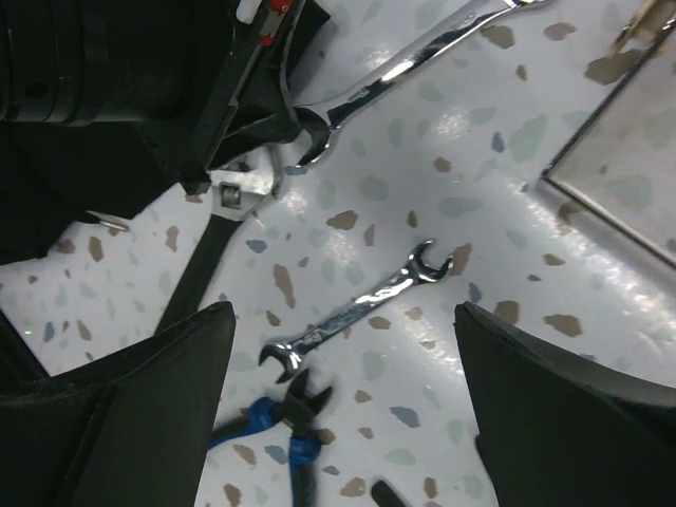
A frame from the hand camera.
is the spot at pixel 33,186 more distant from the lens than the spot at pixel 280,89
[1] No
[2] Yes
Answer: 2
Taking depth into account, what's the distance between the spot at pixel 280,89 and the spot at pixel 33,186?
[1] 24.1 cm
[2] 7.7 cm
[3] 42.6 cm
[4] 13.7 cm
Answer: 1
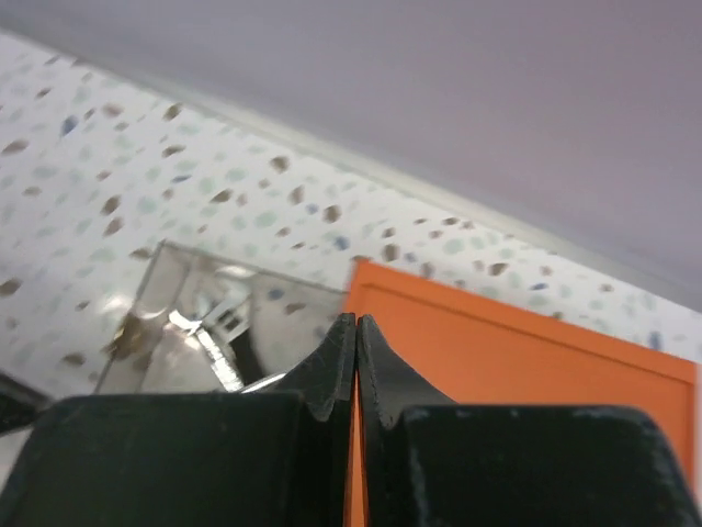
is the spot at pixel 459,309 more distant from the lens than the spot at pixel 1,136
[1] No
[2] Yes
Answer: 1
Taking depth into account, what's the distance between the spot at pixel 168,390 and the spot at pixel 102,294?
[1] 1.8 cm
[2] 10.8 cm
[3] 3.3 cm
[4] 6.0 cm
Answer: 2
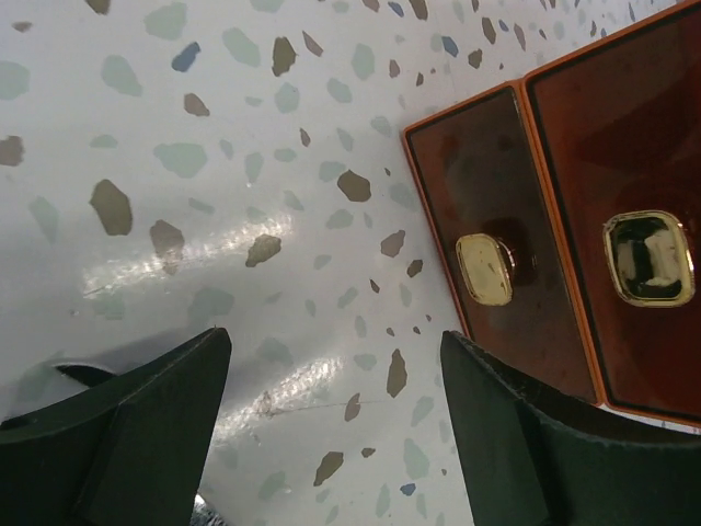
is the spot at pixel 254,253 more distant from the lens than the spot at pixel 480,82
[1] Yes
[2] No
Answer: 2
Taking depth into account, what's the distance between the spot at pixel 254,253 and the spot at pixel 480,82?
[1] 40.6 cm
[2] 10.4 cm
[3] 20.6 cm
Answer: 3
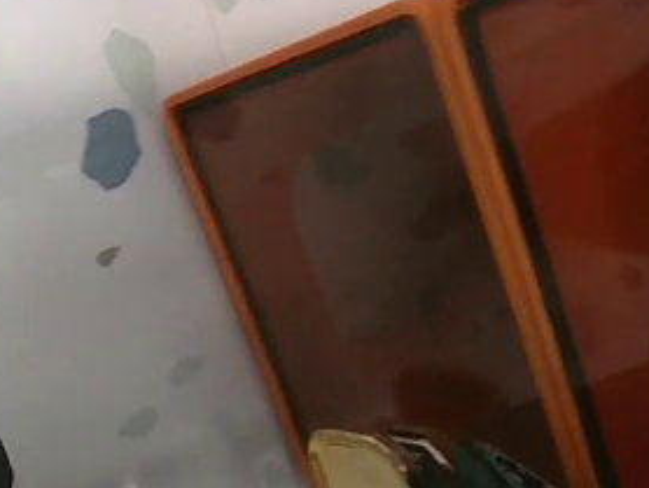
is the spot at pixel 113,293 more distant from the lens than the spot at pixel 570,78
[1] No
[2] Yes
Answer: 2
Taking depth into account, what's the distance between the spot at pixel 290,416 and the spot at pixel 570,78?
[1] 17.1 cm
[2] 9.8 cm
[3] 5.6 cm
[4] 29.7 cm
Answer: 2
